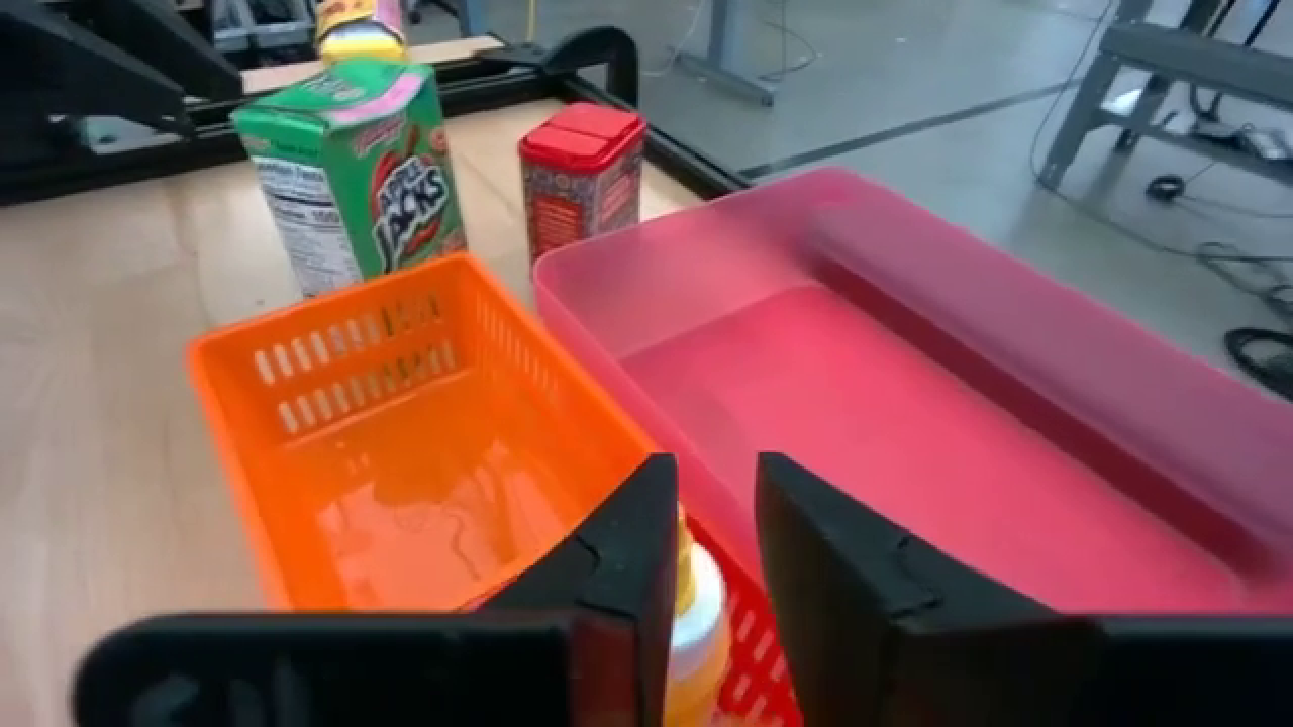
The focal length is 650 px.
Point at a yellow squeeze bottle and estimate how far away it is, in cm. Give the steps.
Position in the image: (356, 33)
Endpoints: (316, 32), (403, 32)
Size in pixels = 403 - 316 = 87 px
Actual size ~ 4.0 cm
Depth = focal length * actual size / size in pixels = 650 * 4.0 / 87 = 29.9 cm
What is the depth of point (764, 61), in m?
3.13
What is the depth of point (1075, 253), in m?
1.98
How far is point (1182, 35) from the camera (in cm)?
185.6
